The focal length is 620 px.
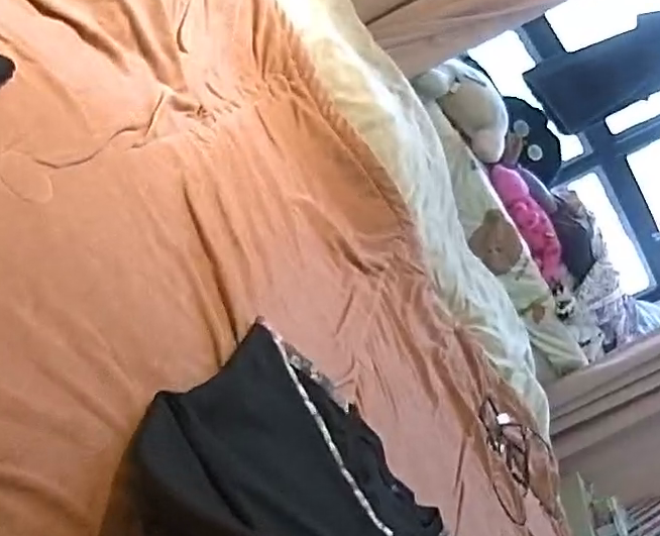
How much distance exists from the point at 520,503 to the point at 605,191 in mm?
1783

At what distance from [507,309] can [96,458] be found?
1372mm

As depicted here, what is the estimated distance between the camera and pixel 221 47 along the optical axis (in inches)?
37.27

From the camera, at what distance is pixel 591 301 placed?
1.977 meters

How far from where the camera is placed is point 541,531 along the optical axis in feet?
3.706

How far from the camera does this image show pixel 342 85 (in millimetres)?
1173

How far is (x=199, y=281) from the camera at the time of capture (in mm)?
573

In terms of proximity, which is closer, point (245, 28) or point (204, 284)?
point (204, 284)

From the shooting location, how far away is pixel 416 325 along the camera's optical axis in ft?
3.671

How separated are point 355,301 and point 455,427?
29.8cm

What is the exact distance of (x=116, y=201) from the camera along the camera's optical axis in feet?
1.725

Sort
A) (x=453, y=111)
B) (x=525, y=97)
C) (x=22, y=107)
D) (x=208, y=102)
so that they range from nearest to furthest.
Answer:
(x=22, y=107) → (x=208, y=102) → (x=453, y=111) → (x=525, y=97)

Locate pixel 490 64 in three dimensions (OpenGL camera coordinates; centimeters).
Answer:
(59.0, 81.3, -226.1)

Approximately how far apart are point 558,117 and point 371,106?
43.49 inches

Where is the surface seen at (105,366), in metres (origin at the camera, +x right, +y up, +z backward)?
(-0.154, -0.061, -0.404)

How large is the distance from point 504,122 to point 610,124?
35.50 inches

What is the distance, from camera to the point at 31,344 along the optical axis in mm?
356

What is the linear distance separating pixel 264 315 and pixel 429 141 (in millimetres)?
979

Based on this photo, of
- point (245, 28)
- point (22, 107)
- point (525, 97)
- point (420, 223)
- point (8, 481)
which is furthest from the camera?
point (525, 97)

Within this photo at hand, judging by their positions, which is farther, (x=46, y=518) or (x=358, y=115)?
(x=358, y=115)

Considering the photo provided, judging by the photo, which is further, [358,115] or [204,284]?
[358,115]

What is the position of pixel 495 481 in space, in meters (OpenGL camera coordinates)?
(0.299, -0.379, -1.042)

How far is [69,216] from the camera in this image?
45.7cm
